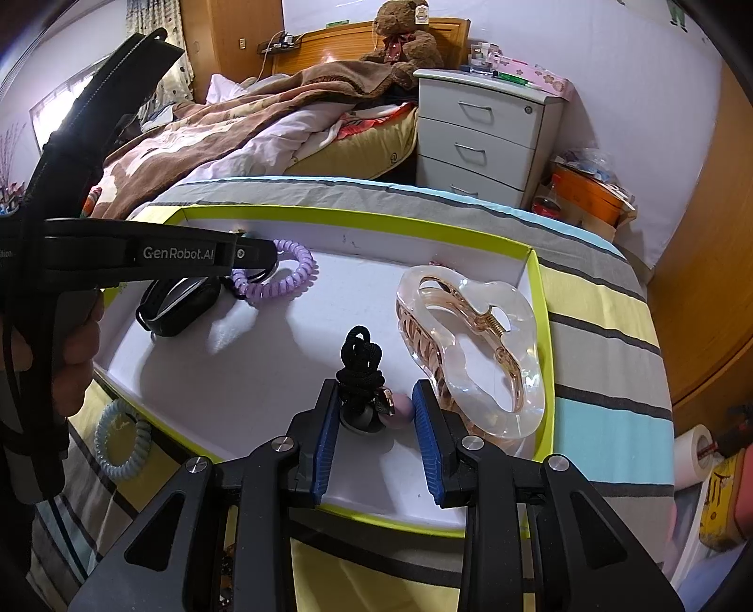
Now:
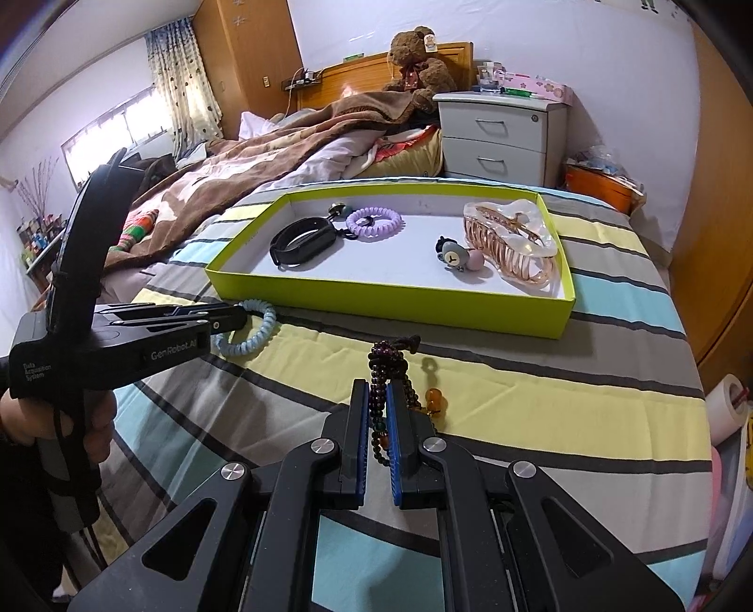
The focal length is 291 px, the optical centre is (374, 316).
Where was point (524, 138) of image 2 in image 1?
[513, 129]
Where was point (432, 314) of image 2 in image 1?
hidden
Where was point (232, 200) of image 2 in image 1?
[164, 186]
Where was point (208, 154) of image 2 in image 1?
[173, 118]
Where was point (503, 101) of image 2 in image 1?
[493, 86]
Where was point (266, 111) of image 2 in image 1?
[238, 75]
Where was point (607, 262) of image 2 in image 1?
[607, 368]
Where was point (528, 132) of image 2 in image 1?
[518, 124]
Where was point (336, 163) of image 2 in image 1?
[289, 141]
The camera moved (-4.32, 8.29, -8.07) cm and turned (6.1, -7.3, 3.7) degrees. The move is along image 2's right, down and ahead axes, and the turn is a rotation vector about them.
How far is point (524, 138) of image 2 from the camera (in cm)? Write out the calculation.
In image 1: (513, 129)
Lens distortion: too large to triangulate
Estimated depth ≈ 68.1 cm
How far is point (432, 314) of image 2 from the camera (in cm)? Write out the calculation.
In image 1: hidden, so can't triangulate
Estimated depth ≈ 17.1 cm
